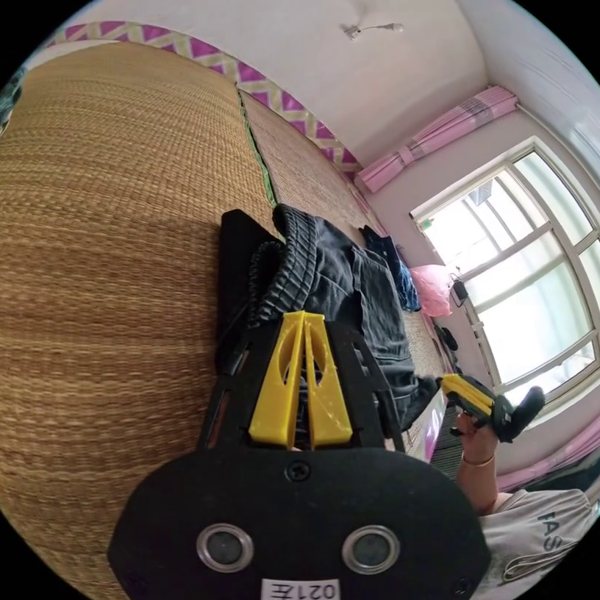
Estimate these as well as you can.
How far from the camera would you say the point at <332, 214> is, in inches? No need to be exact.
26 inches
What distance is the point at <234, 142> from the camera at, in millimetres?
377 millimetres
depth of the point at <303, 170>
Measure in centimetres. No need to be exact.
71 centimetres
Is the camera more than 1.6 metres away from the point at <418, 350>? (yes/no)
No
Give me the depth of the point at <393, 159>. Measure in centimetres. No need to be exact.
165 centimetres
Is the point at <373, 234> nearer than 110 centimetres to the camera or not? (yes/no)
Yes
